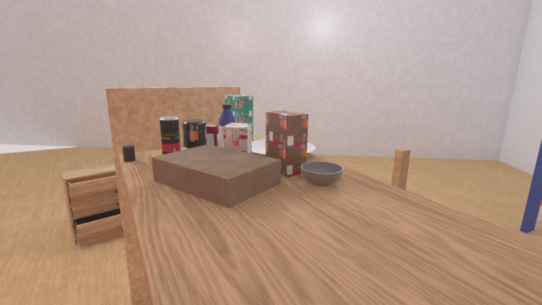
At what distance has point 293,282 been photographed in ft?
1.295

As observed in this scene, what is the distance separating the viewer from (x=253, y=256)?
0.450 metres

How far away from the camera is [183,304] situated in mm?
356

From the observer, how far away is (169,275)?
15.95 inches

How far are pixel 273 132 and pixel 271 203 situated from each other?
24.2cm

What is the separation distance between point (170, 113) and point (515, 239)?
1.273 meters

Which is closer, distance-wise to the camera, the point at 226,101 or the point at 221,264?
the point at 221,264

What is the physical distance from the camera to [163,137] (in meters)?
0.880

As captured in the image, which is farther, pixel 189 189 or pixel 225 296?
pixel 189 189

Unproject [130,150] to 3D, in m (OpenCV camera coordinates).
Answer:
(-0.417, -0.006, 0.905)

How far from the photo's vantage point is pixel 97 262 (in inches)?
73.15

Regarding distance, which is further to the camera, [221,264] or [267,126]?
[267,126]

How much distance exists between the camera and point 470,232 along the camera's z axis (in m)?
0.526

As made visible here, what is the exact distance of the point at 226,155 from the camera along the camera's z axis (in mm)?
758

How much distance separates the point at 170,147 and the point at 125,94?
558 millimetres

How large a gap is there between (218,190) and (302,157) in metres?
0.275

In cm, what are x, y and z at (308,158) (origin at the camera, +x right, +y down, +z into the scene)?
(12.1, 1.8, 97.5)
